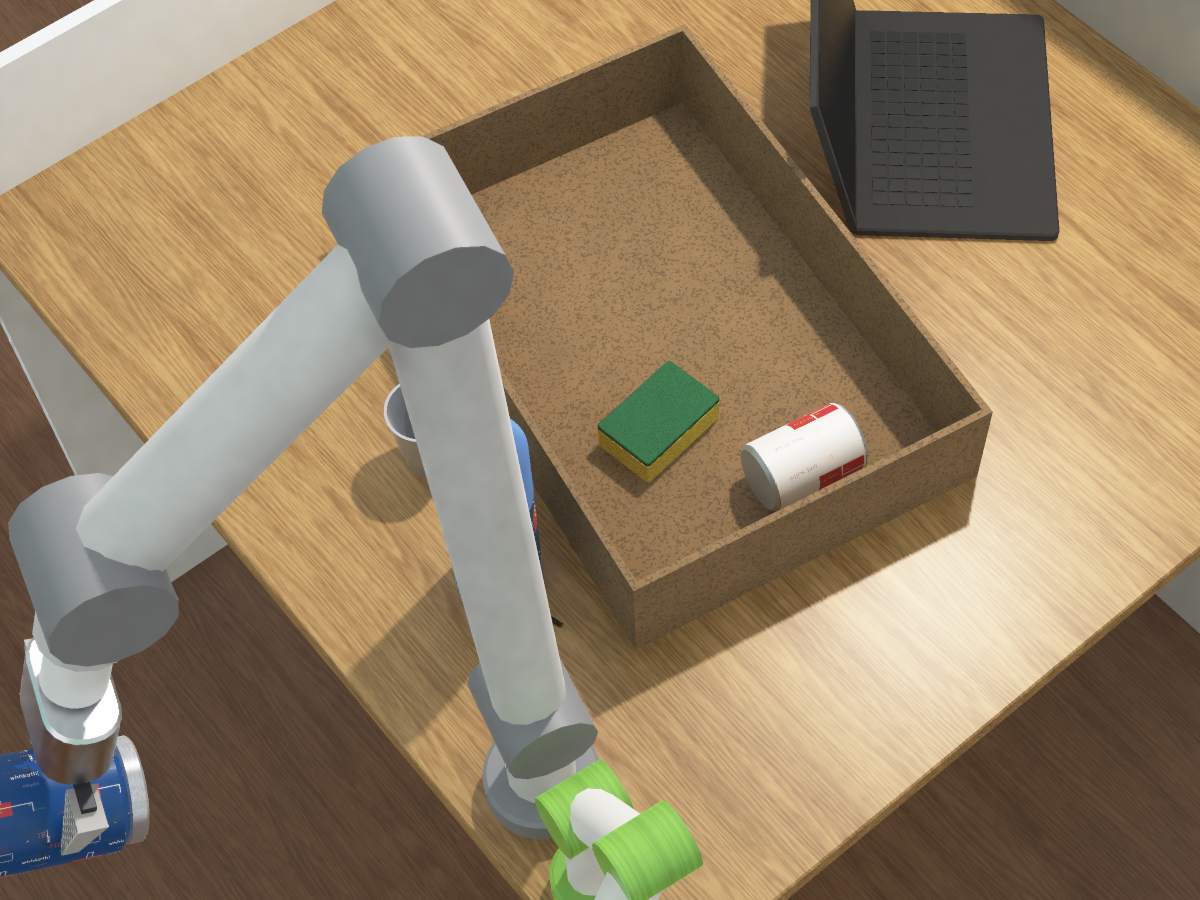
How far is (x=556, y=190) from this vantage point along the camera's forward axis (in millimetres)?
2247

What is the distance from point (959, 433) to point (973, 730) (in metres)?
0.286

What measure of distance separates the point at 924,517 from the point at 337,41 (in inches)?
36.81

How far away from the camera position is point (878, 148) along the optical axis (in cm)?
225.1

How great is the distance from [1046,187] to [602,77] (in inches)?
20.10

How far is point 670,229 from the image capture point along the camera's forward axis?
221.2 cm

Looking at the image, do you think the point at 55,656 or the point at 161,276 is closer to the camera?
the point at 55,656

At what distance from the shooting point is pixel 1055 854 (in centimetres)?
277.0

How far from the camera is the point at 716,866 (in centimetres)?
181.5

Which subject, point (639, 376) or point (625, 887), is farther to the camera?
point (639, 376)

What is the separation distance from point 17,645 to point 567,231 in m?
1.275

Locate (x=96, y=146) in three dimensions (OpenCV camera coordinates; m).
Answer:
(-0.587, -0.354, 2.310)

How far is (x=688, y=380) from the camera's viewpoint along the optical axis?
205.5 cm

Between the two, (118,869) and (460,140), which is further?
(118,869)

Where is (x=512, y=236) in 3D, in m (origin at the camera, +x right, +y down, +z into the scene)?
(-0.098, -0.238, 2.214)

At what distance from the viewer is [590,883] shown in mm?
1743

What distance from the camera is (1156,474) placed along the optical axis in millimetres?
2023

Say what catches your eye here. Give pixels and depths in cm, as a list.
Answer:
- laptop (935, 121): 227.0 cm
- jar (45, 805): 143.8 cm
